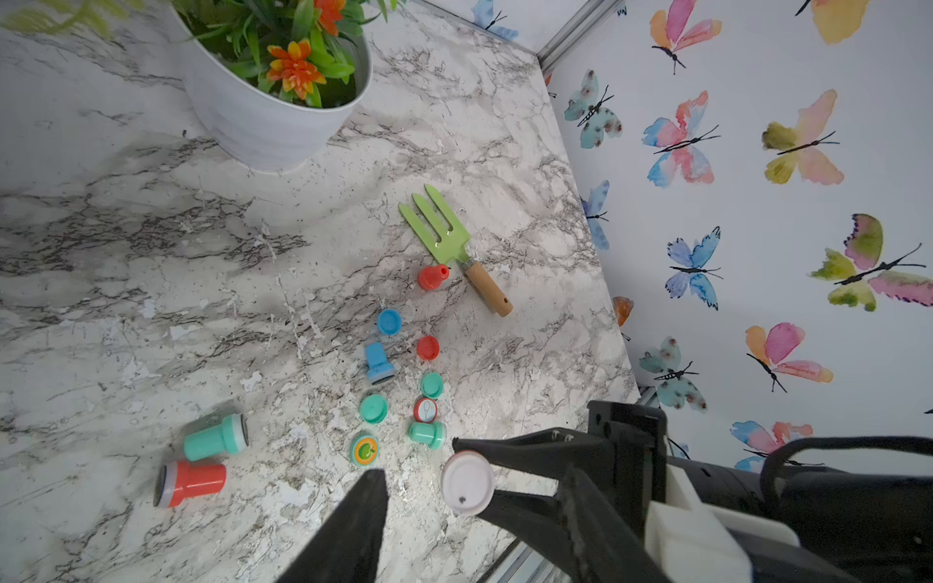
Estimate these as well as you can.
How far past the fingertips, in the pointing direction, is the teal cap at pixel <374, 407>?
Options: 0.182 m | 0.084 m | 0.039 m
0.182 m
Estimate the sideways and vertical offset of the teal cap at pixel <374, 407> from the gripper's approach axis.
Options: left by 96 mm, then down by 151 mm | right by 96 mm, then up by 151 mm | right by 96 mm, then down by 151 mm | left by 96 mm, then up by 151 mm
left by 96 mm, then down by 151 mm
